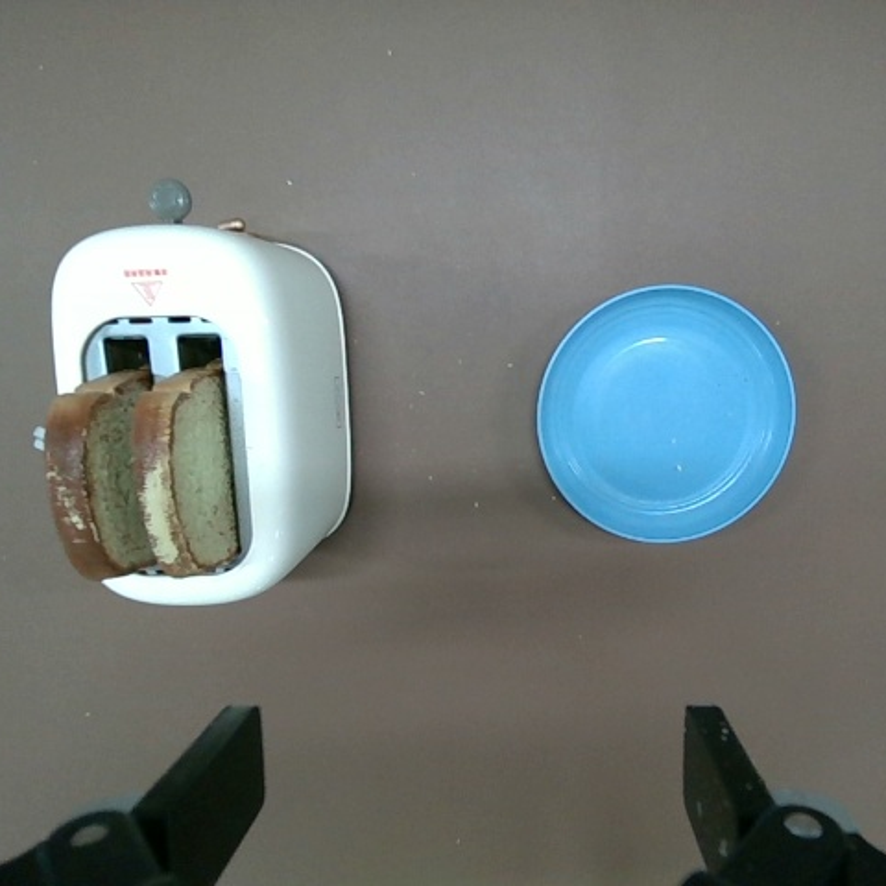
Suppose the image is cut down the middle and the two halves trade places. Would the white toaster then sit in the right-hand half? Return JSON.
Answer: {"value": "yes"}
To lose sight of the blue plate at (665,419) as quickly as possible by panning, which way should the camera go, left or right? Return JSON.
Answer: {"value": "left"}
